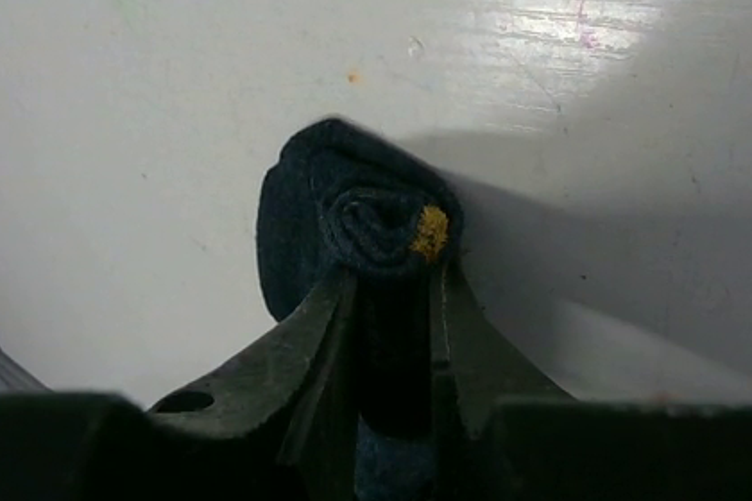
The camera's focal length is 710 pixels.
**Question:** how far is the tight roll @ (360, 222) away from the gripper tips
**Answer:** 1.4cm away.

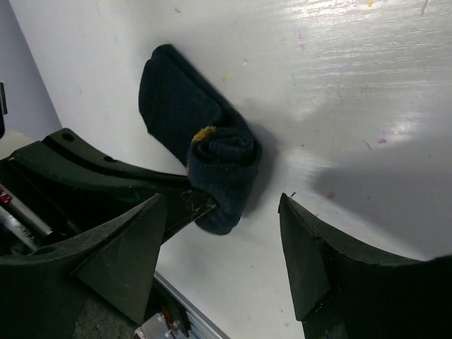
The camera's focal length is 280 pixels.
**Question:** how far is the dark navy sock @ (178, 99) away from the gripper tips
**Answer:** 9.4cm away.

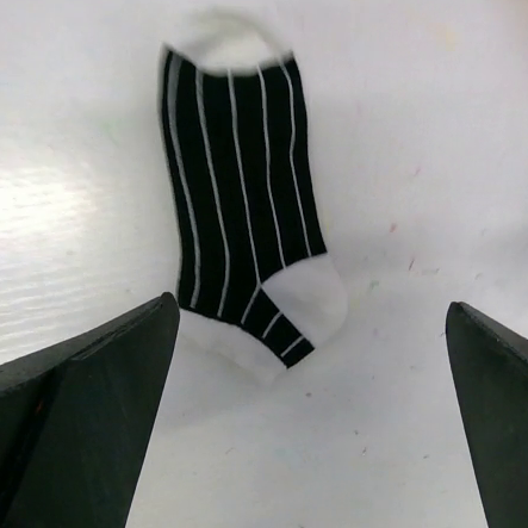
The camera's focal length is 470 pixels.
**Question:** how far is the striped sock @ (237, 192) away from the gripper tips
**Answer:** 12.9cm away.

